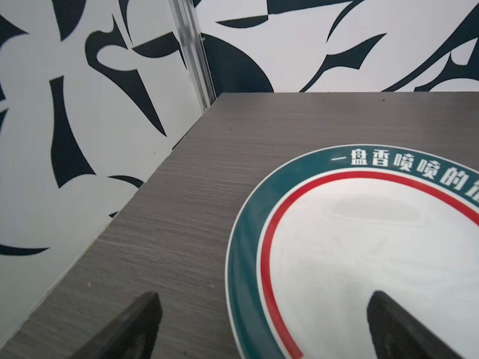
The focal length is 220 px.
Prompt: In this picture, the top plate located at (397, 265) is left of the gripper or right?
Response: right

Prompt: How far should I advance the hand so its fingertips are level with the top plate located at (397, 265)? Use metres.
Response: 0.043 metres

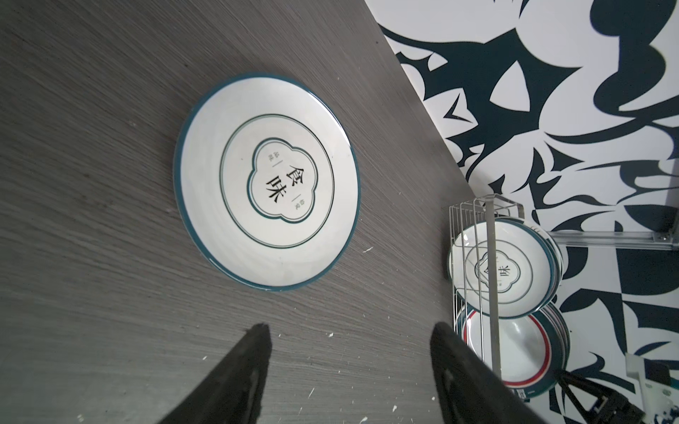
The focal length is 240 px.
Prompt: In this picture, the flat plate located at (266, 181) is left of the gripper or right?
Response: left

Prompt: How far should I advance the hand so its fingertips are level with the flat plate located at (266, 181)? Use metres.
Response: 0.160 metres

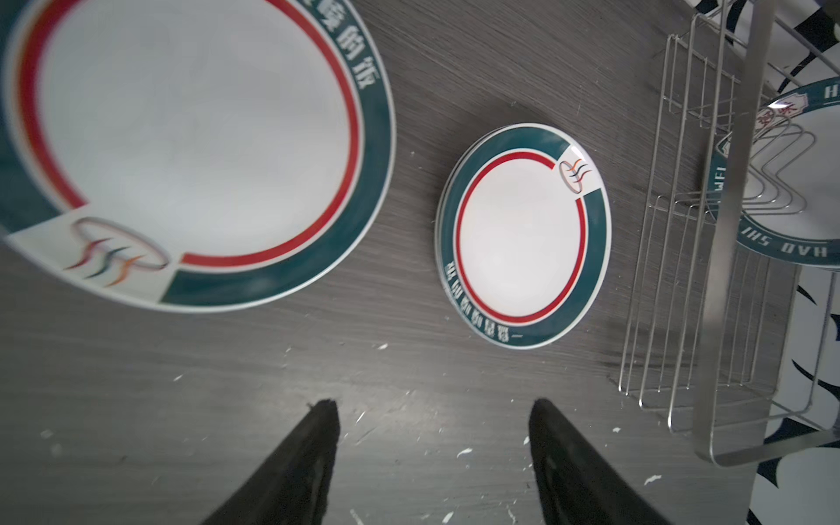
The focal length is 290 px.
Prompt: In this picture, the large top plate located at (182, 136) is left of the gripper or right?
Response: left

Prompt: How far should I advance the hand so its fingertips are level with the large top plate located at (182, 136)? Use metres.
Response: 0.118 metres

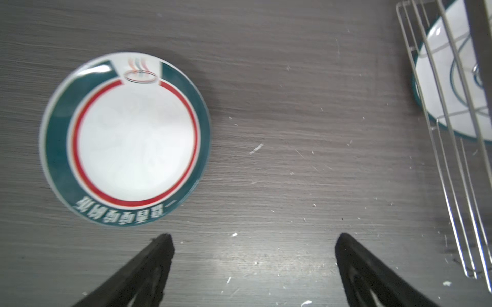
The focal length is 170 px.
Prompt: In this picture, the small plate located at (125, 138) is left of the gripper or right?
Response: left

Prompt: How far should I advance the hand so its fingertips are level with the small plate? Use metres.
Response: 0.150 metres

